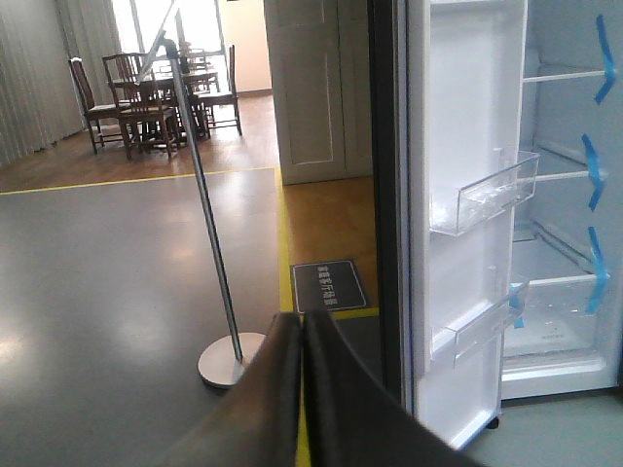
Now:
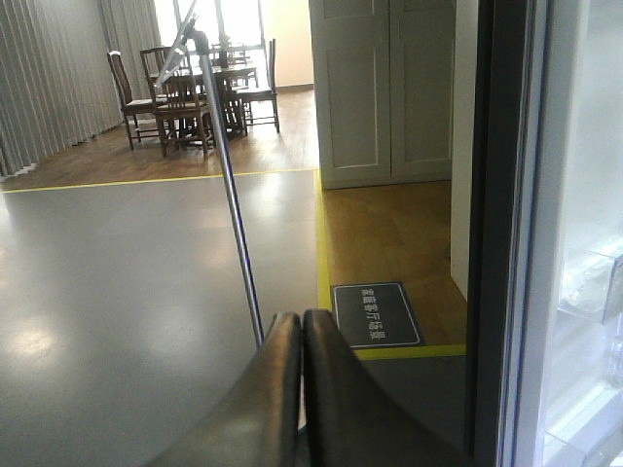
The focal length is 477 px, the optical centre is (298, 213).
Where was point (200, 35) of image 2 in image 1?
[169, 43]
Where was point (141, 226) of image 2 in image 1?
[110, 222]
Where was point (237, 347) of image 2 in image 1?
[206, 319]
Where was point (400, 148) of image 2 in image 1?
[352, 145]
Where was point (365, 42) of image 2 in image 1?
[317, 48]
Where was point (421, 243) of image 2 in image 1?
[370, 227]
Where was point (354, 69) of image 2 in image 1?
[308, 73]
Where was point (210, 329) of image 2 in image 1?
[182, 305]
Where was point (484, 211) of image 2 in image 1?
[380, 165]
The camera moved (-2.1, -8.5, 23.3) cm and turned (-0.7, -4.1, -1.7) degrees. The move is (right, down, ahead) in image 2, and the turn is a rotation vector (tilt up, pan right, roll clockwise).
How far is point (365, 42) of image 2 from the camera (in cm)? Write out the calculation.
Same point in image 1: (317, 48)
Lens distortion: small
Without the rotation = (317, 48) rotated by (0.7, 4.1, 1.7) degrees = (357, 42)
Disparity in x = 357 − 365 = -8 px, too small to triangulate
Estimated depth ≈ 285.8 cm
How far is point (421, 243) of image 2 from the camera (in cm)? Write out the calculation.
Same point in image 1: (370, 227)
Lens distortion: small
Without the rotation = (370, 227) rotated by (0.7, 4.1, 1.7) degrees = (405, 224)
Disparity in y = 224 − 243 = -19 px
Pixels from centre = 224 − 213 = 11 px
Depth = (focal length × move down − pixels from centre × move ahead) ÷ disparity = (477 × (-8.5) − 11 × 23.3) ÷ (-19) = (-4054.5 − 256.3) ÷ (-19) = -4310.8 ÷ (-19) = 226.9 cm
